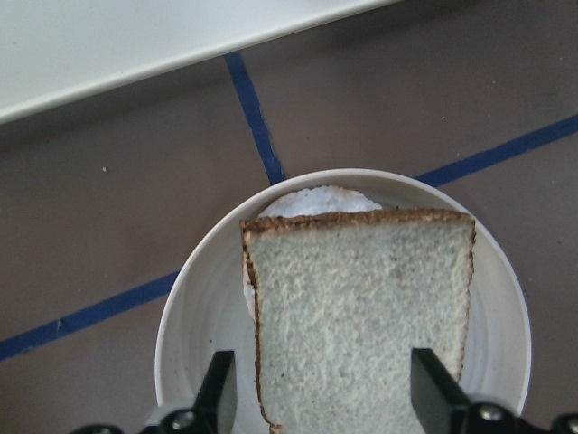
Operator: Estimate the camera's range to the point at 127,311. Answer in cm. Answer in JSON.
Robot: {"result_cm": 23.1}
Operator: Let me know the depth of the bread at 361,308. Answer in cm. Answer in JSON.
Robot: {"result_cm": 19.5}
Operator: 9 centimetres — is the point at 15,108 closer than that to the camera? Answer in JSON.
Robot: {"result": false}
